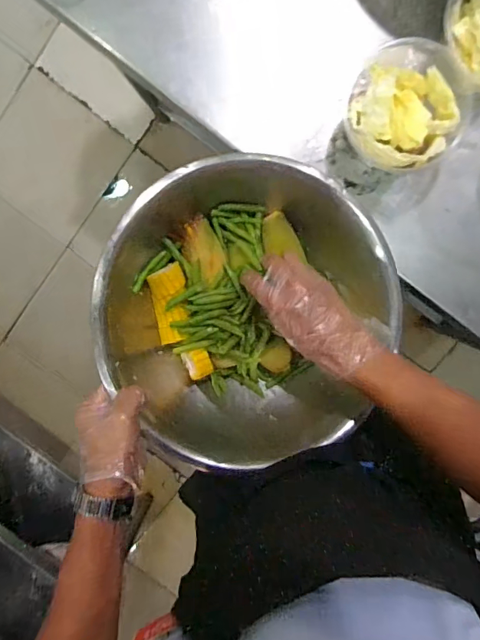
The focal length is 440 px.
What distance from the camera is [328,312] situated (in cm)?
48.1

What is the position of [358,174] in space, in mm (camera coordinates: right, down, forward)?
(162, -199, 604)

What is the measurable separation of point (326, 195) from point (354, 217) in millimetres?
45

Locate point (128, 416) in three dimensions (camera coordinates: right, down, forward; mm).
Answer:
(-118, 102, 467)

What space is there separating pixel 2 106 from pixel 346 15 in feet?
4.267

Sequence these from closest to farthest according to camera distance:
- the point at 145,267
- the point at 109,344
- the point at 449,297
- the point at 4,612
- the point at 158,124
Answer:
the point at 109,344
the point at 145,267
the point at 449,297
the point at 4,612
the point at 158,124

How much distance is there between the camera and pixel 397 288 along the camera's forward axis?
559mm

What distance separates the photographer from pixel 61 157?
4.855 feet

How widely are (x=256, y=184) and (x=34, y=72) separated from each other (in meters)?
1.175

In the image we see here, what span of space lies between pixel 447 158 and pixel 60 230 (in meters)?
1.336

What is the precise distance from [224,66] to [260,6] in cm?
8.6

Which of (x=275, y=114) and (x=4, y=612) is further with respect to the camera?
(x=4, y=612)

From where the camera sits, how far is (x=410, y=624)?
0.257m

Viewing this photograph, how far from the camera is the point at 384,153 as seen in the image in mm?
511

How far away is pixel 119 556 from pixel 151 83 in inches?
23.23

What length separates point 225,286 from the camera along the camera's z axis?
573 millimetres

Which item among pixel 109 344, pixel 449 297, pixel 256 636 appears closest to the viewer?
pixel 256 636

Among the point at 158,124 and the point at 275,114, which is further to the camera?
the point at 158,124

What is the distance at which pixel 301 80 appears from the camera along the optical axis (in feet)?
1.998

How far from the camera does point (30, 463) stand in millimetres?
1403

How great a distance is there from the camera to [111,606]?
17.41 inches

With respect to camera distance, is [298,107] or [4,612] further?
[4,612]

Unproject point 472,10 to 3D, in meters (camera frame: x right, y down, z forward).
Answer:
(0.266, -0.354, 0.503)
